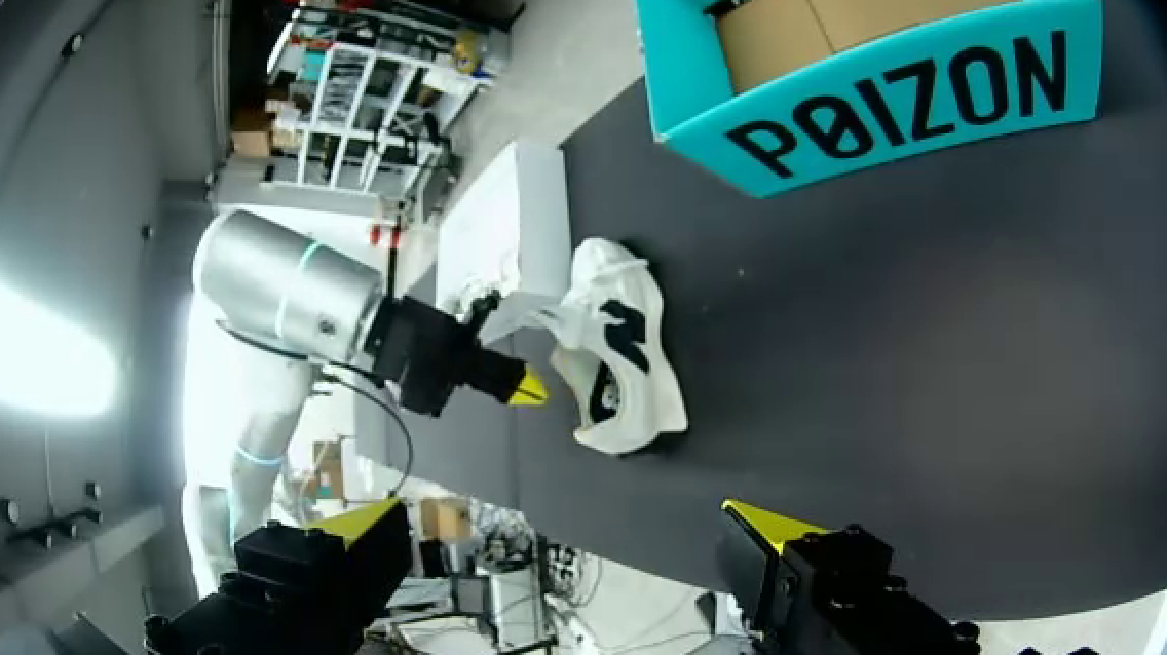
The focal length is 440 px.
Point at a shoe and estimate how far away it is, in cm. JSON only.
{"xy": [607, 323], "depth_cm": 48.9}
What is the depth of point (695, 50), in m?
0.382
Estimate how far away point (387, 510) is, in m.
0.099
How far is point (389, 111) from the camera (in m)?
3.474
